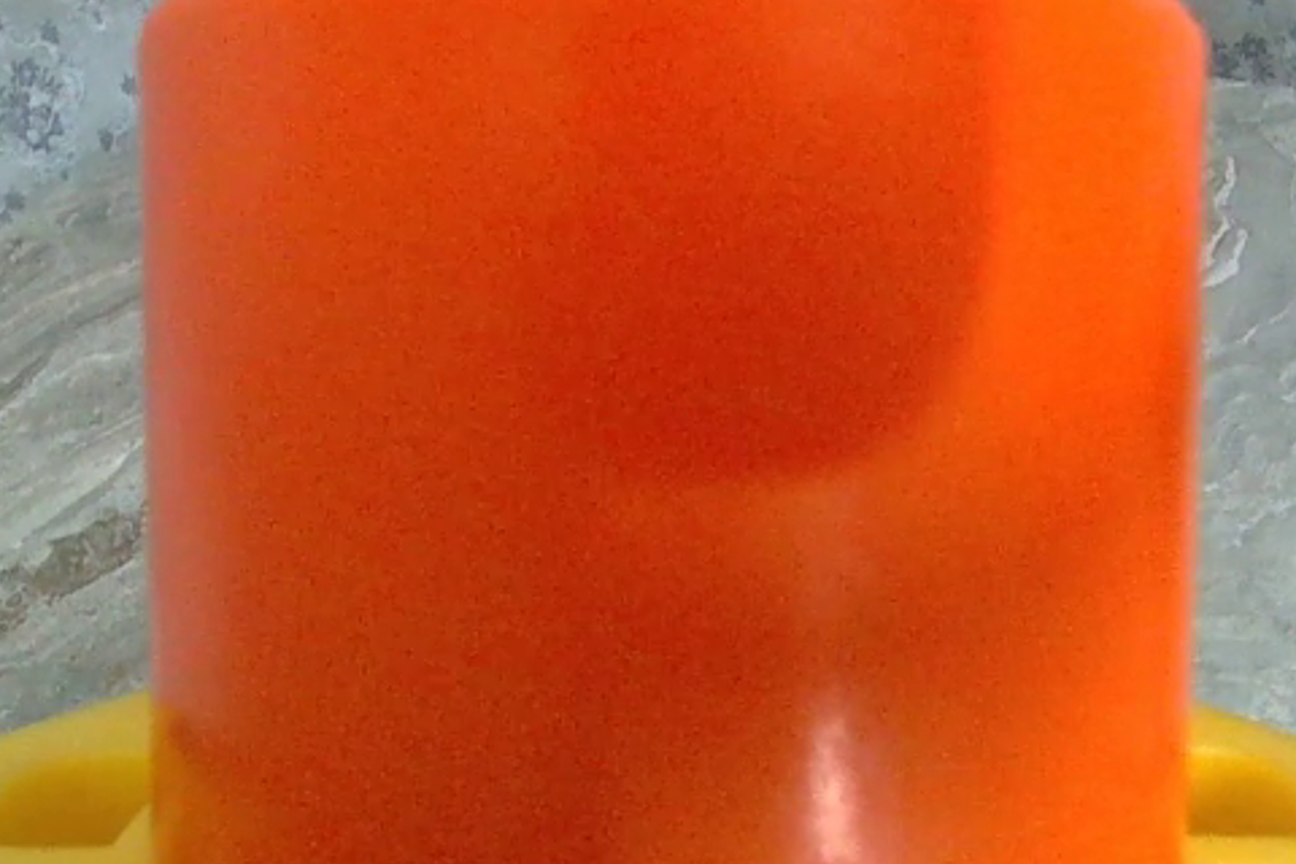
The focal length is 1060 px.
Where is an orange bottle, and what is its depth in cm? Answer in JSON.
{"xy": [673, 409], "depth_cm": 4.4}
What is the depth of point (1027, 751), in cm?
4.6
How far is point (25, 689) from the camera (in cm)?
31.1
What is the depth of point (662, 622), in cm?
4.4
